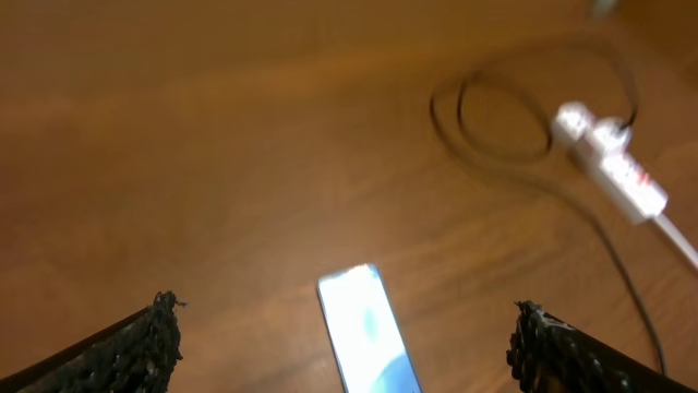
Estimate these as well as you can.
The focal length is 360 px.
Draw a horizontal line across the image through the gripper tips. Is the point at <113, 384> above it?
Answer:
no
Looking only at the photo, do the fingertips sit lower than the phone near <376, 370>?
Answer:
no
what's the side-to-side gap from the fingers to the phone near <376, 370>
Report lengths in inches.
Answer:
1 inch right
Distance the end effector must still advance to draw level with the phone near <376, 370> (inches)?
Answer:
7 inches
